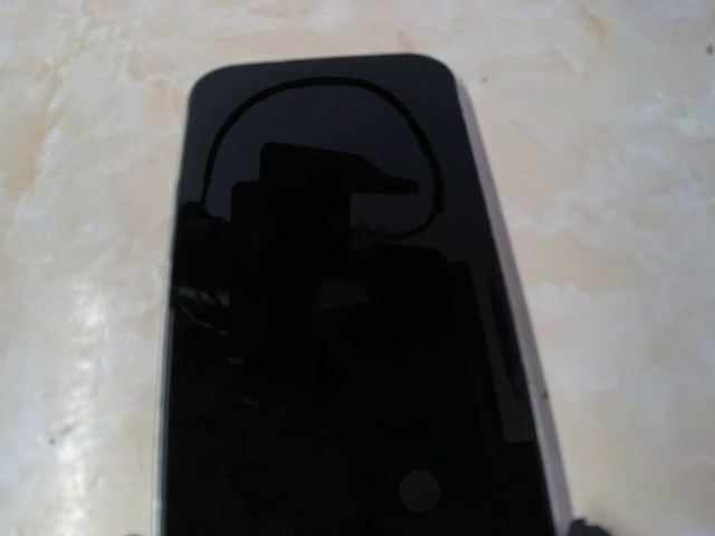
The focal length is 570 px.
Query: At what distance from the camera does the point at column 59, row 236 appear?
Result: 5.3 inches
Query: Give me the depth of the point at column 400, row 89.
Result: 5.8 inches
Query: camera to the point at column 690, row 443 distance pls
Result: 4.1 inches
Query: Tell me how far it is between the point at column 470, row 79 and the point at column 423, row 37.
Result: 0.9 inches
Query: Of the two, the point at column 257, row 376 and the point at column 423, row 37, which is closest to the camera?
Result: The point at column 257, row 376
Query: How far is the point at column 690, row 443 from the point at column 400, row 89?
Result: 4.3 inches
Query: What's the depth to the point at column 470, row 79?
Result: 6.1 inches
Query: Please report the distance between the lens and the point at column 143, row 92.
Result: 6.2 inches
